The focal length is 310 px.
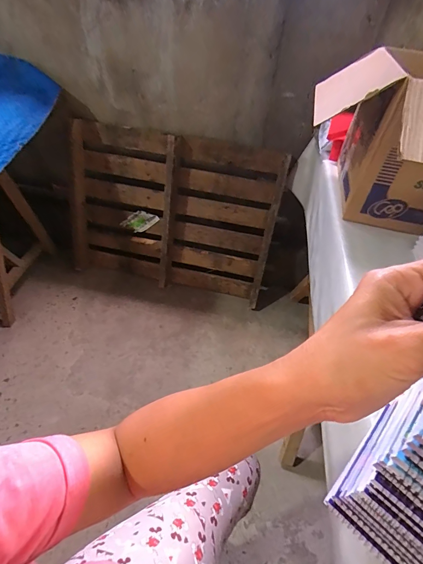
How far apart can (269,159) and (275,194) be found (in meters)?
0.142

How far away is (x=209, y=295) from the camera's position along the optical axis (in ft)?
5.246

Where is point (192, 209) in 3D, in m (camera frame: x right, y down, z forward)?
(-0.088, -0.337, 1.418)

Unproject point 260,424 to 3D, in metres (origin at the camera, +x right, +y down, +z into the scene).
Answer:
(0.031, 0.090, 0.194)

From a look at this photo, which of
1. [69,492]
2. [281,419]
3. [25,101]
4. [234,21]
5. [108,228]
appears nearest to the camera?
[281,419]

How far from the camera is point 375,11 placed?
0.914 m

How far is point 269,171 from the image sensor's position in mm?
1309

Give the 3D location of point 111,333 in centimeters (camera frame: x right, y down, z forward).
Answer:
(-44.7, 22.9, 136.6)

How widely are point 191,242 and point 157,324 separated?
0.430m

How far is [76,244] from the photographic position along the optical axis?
1.623m

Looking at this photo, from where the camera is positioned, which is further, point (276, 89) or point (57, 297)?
point (57, 297)

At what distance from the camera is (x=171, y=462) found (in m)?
0.234

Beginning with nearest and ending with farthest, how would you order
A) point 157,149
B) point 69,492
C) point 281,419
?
point 281,419 < point 69,492 < point 157,149

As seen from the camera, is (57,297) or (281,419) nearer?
(281,419)

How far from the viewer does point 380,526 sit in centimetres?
28.9

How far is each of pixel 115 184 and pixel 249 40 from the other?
78.3cm

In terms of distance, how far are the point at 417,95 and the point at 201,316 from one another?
113.4 cm

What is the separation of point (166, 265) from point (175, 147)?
1.869 feet

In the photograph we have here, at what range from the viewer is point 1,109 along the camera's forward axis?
3.443ft

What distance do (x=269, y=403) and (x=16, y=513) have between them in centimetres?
17.4

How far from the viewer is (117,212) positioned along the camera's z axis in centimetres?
148.4

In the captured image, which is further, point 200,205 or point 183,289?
point 183,289

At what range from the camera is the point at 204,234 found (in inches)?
58.36
